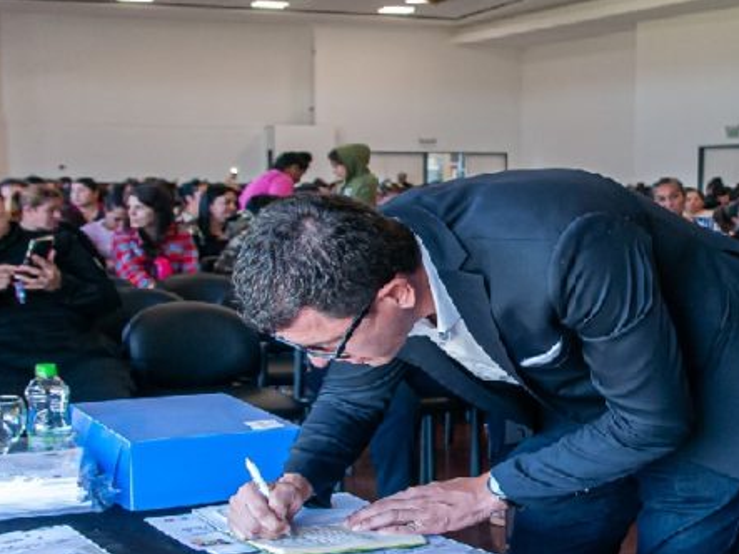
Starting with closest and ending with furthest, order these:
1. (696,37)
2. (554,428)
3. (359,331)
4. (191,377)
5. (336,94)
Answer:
(359,331), (554,428), (191,377), (696,37), (336,94)

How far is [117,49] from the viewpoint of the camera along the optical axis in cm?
2132

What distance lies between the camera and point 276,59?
72.9 feet

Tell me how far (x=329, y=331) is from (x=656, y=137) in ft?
59.5

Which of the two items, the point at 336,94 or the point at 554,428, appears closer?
the point at 554,428

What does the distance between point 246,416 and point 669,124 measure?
1713 centimetres

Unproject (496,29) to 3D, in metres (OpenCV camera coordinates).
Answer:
(1.97, -3.81, 21.26)

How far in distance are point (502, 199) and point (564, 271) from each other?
0.49 ft

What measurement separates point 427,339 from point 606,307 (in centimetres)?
33

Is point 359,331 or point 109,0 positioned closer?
point 359,331

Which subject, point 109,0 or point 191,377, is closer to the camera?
point 191,377

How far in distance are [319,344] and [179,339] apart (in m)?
3.05

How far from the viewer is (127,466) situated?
2178 mm

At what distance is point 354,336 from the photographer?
1668mm

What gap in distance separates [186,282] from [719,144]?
13402 millimetres

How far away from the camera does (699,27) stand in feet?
59.5

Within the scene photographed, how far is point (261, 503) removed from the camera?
1921 mm

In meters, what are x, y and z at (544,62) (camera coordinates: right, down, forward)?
(2.91, -3.54, 22.75)

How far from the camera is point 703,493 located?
6.23 ft

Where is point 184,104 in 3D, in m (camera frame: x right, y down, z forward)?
(-2.82, -2.66, 21.72)

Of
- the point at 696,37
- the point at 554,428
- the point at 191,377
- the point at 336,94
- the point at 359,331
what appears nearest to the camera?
the point at 359,331

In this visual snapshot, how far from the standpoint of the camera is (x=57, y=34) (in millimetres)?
21153

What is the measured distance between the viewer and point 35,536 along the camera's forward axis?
1991 mm
